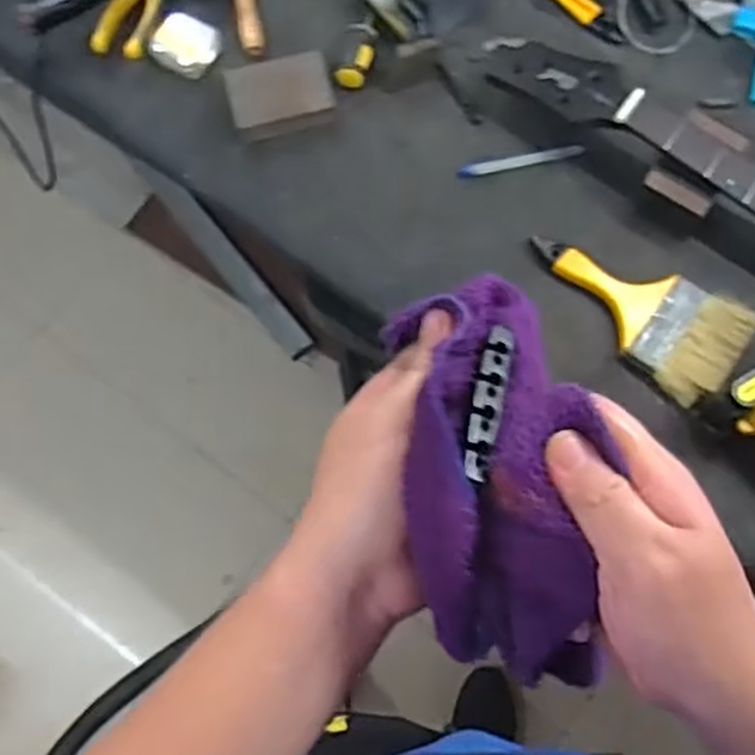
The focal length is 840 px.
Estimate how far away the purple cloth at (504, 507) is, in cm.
37.6
